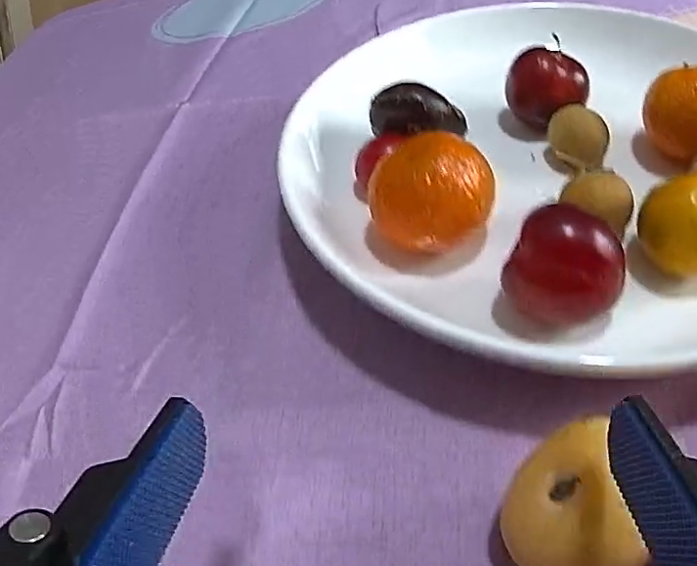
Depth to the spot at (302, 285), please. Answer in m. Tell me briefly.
Along the camera's viewing axis, the spot at (302, 285) is 0.244 metres out.

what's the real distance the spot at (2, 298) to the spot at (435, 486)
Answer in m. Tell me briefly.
Taking depth into account, the spot at (2, 298) and the spot at (435, 486) are 0.230 metres apart.

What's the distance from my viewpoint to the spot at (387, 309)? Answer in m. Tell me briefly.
The spot at (387, 309) sits 0.180 metres from the camera.

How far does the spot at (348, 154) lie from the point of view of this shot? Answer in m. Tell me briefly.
Looking through the camera, the spot at (348, 154) is about 0.273 metres away.

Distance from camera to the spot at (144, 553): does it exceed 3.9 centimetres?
Yep

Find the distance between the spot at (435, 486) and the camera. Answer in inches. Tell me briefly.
From the viewpoint of this photo, the spot at (435, 486) is 7.0 inches away.

